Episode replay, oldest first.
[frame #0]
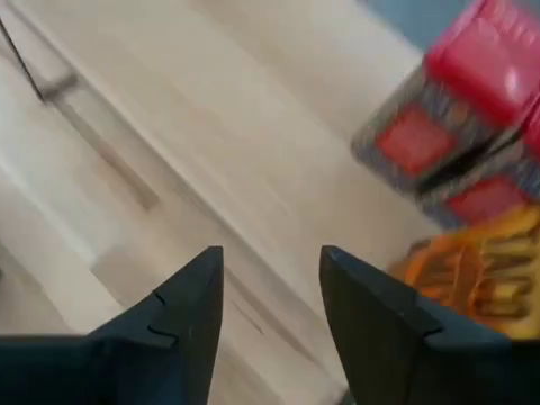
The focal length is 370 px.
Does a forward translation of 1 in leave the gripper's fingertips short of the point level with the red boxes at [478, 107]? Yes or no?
yes
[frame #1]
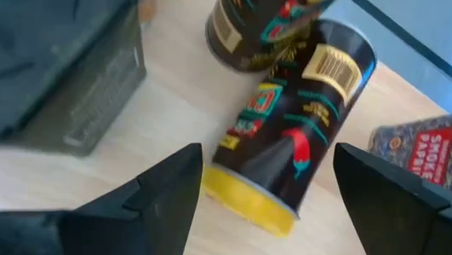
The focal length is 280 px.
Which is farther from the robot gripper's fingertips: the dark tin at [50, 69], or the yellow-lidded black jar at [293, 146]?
the dark tin
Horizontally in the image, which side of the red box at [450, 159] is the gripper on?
left
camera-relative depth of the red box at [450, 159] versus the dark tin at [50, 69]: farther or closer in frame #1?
farther
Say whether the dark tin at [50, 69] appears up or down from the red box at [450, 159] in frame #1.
up
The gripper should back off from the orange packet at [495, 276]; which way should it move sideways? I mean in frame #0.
left
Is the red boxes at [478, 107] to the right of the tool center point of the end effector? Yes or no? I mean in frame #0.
yes
